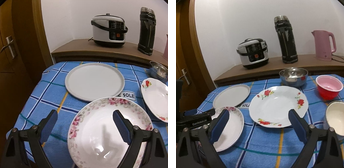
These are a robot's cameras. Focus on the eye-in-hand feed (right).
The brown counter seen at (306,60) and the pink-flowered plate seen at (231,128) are 22.5 in apart.
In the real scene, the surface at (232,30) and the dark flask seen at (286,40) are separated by 26.1 in, point to point.
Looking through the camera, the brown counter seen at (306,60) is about 18.4 in away.
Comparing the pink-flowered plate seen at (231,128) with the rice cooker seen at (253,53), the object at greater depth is the rice cooker.
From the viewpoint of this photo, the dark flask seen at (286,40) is 15.7 in away.
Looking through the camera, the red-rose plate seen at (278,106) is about 9.5 in away.
